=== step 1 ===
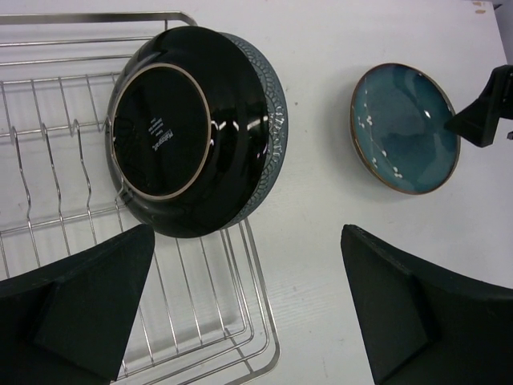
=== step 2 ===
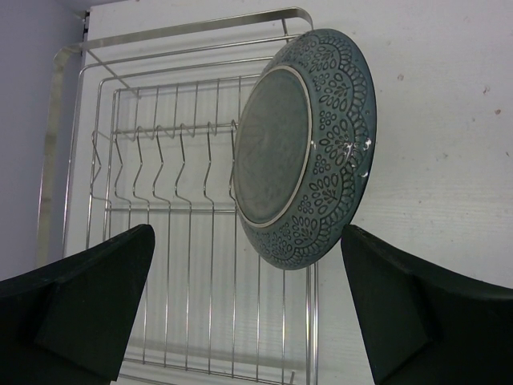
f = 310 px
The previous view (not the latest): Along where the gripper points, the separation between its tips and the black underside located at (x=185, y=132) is 14.1 cm.
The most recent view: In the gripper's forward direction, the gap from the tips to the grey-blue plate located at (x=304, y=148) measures 8.7 cm.
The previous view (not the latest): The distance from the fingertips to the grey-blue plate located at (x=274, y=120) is 15.0 cm.
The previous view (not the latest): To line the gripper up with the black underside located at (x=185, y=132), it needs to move 6.0 cm left.
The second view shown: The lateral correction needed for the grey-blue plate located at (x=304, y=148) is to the right.
